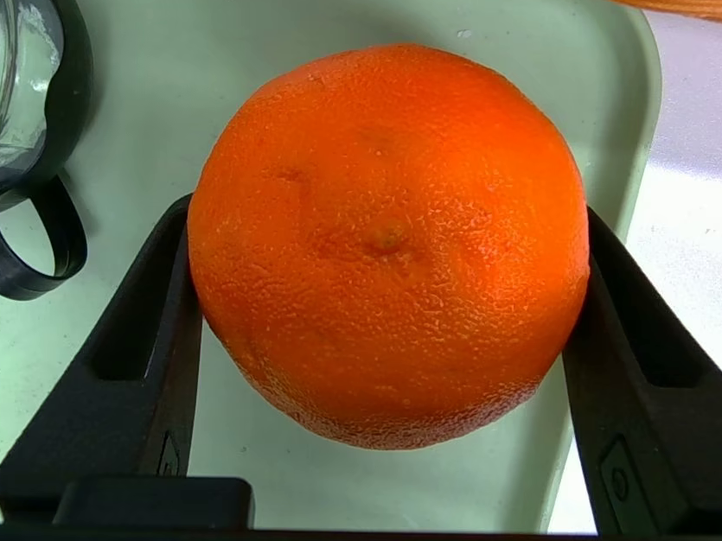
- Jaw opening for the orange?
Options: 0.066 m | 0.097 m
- 0.066 m
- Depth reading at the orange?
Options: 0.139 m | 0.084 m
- 0.084 m
